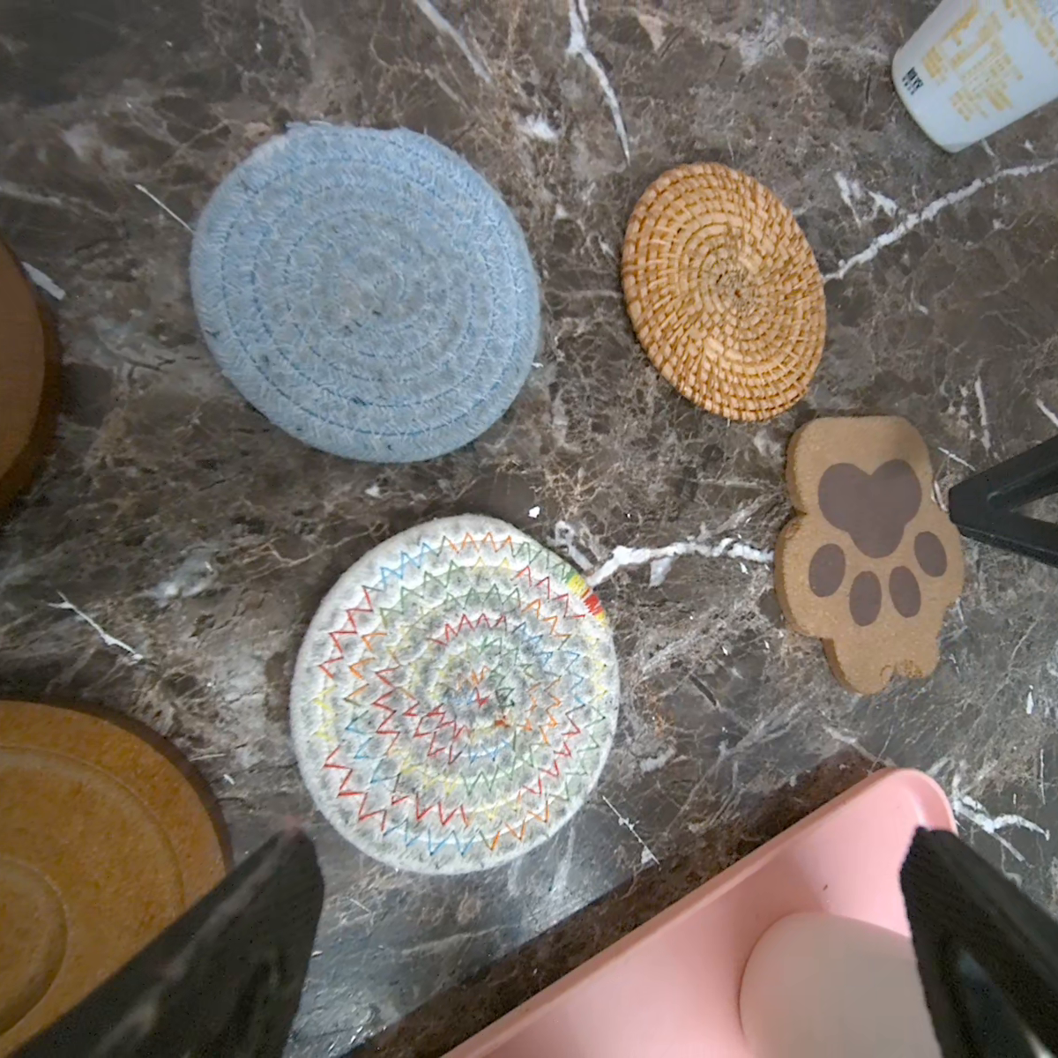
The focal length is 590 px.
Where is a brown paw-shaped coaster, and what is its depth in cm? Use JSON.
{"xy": [871, 548], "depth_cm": 28.0}
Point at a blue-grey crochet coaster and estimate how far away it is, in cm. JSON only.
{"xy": [366, 284], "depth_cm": 19.2}
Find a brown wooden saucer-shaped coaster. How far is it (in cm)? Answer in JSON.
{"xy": [718, 262], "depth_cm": 25.6}
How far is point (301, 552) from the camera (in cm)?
18.4
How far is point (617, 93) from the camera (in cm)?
24.9
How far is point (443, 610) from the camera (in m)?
0.19
